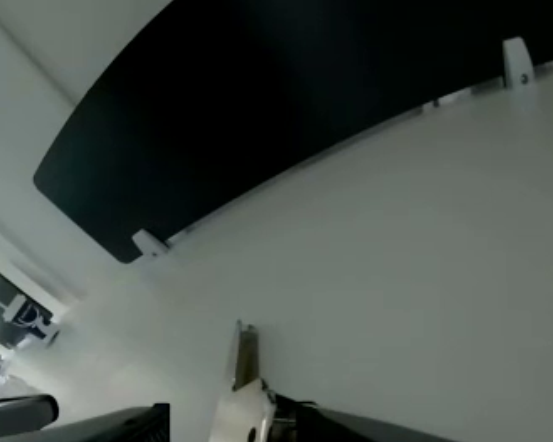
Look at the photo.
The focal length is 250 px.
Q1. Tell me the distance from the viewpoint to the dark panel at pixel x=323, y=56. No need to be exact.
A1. 27 centimeters

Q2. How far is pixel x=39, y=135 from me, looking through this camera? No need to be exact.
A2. 38 centimeters

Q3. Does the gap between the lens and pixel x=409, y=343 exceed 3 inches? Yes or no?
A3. Yes

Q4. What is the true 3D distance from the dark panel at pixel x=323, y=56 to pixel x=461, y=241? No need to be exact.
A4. 23 centimeters

